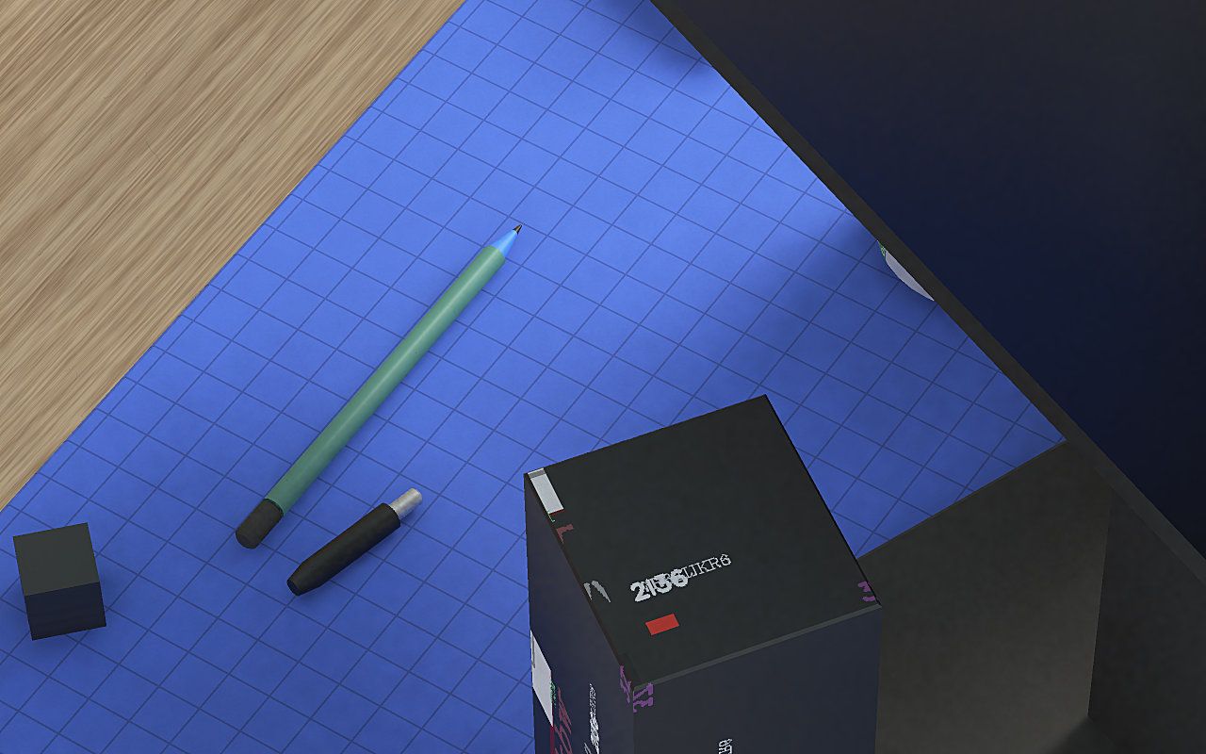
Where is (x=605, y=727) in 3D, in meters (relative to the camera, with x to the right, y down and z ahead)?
(0.001, 0.086, 1.240)

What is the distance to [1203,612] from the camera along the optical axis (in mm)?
1318

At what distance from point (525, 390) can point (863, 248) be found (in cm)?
11.6

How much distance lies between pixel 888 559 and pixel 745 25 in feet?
0.569

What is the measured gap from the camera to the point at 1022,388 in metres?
1.326

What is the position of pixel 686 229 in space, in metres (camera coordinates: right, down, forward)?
(0.026, -0.045, 1.539)

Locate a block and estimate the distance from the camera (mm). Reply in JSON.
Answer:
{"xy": [59, 581], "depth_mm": 1431}

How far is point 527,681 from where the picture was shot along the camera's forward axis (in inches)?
56.46

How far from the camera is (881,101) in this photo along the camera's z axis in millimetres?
1317

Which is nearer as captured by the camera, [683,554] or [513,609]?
[683,554]

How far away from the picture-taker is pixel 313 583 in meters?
1.450

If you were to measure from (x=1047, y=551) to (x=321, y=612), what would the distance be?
0.689 ft

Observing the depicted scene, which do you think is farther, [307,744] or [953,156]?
[307,744]

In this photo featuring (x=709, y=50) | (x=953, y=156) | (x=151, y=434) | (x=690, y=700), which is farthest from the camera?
(x=151, y=434)

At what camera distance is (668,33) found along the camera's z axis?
5.215ft

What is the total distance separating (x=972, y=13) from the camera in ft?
4.095

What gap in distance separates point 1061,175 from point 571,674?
174 millimetres

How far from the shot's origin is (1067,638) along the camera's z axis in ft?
4.688
